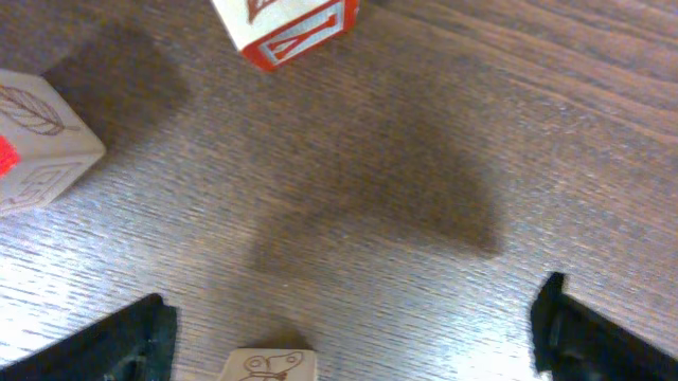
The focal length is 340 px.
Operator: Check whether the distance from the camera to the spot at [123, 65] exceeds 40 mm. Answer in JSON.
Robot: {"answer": true}
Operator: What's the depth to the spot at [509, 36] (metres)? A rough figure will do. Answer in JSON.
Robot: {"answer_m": 0.10}
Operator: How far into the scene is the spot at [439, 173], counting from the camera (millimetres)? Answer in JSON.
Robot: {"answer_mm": 109}
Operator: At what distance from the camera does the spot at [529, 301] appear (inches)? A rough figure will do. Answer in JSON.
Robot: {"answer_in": 5}
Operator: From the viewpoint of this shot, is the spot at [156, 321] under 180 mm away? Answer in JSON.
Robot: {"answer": true}
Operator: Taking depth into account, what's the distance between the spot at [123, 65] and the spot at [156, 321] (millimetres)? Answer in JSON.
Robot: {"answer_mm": 77}
